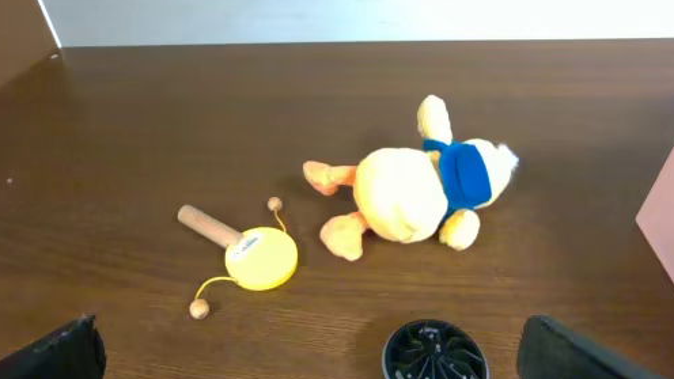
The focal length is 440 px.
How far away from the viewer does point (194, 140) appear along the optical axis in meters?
0.440

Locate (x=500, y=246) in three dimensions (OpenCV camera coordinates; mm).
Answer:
(113, 40, 312)

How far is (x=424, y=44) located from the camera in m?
0.585

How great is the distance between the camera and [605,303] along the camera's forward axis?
27.3 centimetres

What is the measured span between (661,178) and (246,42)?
521mm

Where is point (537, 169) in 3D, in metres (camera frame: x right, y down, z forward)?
(0.166, -0.017, 0.374)

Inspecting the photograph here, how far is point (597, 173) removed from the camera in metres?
0.366

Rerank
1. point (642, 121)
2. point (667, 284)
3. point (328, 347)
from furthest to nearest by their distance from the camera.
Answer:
1. point (642, 121)
2. point (667, 284)
3. point (328, 347)

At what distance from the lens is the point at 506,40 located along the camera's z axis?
0.578 metres

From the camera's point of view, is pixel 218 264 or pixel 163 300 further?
pixel 218 264

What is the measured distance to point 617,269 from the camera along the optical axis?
11.47 inches

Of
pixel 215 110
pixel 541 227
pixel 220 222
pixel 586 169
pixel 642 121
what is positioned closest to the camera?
pixel 541 227

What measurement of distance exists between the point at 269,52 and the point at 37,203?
34.8cm

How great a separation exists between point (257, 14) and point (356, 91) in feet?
0.706

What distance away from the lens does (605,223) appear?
0.323m

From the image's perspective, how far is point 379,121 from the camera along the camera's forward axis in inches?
17.51

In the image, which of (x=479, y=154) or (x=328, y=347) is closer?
(x=328, y=347)

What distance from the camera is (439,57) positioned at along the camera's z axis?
1.802ft

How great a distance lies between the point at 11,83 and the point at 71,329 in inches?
26.05

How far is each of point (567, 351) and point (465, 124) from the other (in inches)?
14.69

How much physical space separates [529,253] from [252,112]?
310 mm

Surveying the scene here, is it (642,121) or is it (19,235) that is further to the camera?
(642,121)

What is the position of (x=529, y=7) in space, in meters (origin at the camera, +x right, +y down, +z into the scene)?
(0.236, -0.225, 0.552)
